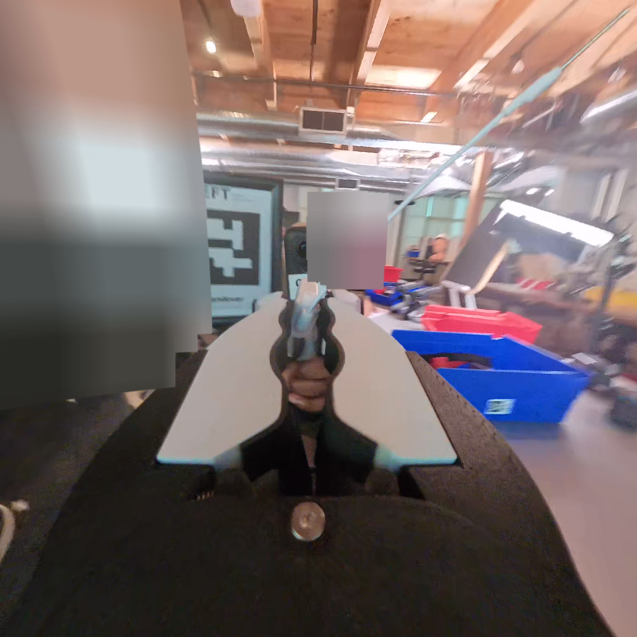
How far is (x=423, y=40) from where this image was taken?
11.633 ft

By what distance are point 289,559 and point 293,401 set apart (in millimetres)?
235

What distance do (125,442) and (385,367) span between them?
0.230 ft

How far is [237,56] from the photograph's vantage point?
377.3 centimetres

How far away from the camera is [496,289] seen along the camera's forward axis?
3028mm

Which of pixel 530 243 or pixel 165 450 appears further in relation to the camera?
pixel 530 243

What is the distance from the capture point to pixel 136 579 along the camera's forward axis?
1.64 inches

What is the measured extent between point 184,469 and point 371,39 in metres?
4.163

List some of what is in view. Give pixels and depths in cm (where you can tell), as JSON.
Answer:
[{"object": "red bin", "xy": [487, 323]}, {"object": "big blue bin", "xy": [515, 391], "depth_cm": 50.6}]

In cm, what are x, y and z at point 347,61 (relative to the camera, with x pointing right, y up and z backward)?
(37.3, 341.7, -395.6)

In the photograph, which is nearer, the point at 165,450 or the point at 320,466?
the point at 165,450

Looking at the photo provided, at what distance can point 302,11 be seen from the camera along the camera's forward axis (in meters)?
3.177

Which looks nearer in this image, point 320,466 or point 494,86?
point 320,466

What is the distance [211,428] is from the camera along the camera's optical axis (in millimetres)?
69

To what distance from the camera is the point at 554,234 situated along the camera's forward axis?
0.837m

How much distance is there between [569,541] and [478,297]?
399.4 centimetres

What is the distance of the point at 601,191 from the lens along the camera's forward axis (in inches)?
194.97

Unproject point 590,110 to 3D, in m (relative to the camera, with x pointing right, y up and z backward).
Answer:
(3.248, 2.473, -3.658)
